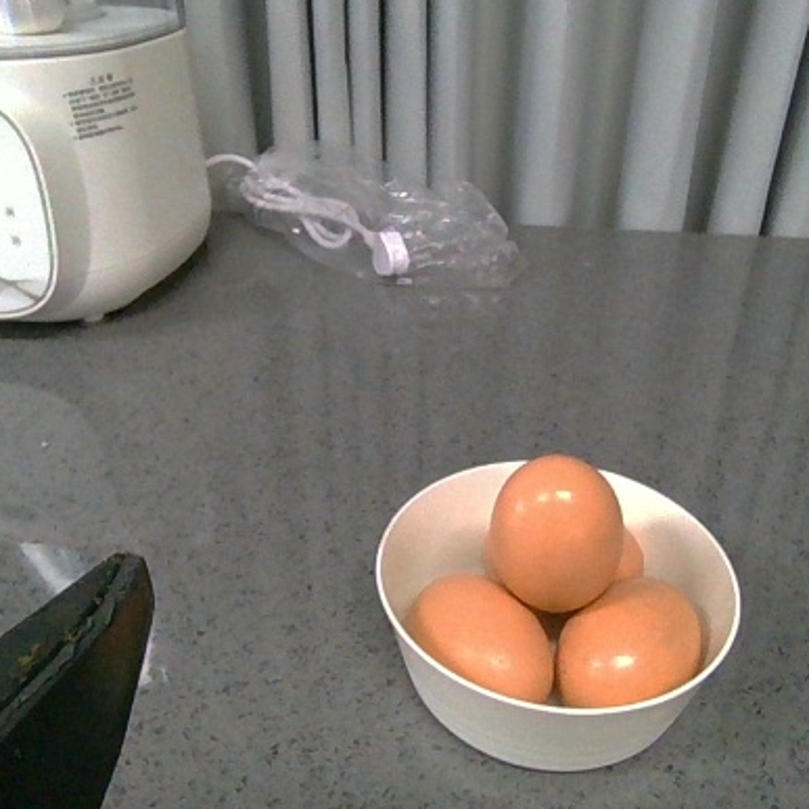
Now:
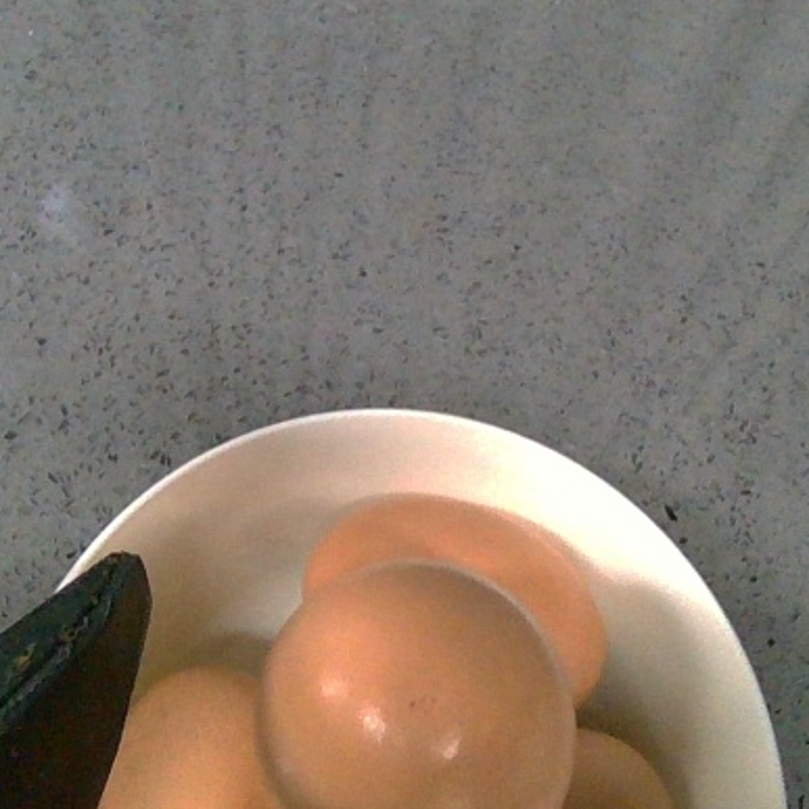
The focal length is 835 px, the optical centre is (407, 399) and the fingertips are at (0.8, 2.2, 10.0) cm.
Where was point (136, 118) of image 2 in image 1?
[320, 391]
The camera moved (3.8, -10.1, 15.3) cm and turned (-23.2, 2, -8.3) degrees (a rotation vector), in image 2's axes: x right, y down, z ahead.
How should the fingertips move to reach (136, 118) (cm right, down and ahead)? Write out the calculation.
In image 1: (320, 391)
Lens distortion: small
With the camera's turn undone = (320, 391) rotated by (23.2, -2, 8.3) degrees = (309, 15)
Parallax in x = 309 - 136 = 173 px
Pixels from centre = 309 - 407 = -98 px
Depth = (focal length * move right - pixels from centre * move ahead) / parallax = (835 * 3.8 - (-98) * 15.3) / 173 = (3173 - (-1499.4)) / 173 = 4672.4 / 173 = 27.0 cm
Right of the camera = (x - centre x) * depth / focal length = (136 - 407) * 27.0 / 835 = -8.8 cm
Down from the camera = (y - centre y) * depth / focal length = (118 - 399) * 27.0 / 835 = -9.1 cm
From the fingertips = (right, down, depth) - fingertips = (-8.8, -9.1, 27.0) - (0.8, 2.2, 10.0) = (-9.6, -11.3, 17.0) cm
Would the fingertips close on that exact spot? no
